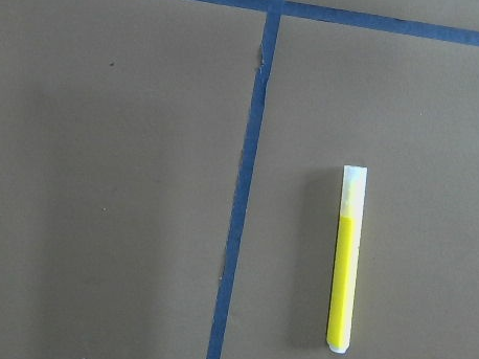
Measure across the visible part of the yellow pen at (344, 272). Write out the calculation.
Physical size: about 13.4 cm
Endpoints: (336, 352), (356, 166)
Size in pixels = sqrt((356 - 336)^2 + (352 - 166)^2) = 187 px
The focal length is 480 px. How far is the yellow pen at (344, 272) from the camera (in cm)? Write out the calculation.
Distance = focal length * physical size / size in pixels = 480 * 13.4 / 187 = 34.4 cm
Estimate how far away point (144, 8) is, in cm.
35.1
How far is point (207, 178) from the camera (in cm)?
35.4
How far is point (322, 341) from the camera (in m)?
0.355
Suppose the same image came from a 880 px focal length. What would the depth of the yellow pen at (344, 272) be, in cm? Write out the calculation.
Distance = focal length * physical size / size in pixels = 880 * 13.4 / 187 = 63.1 cm
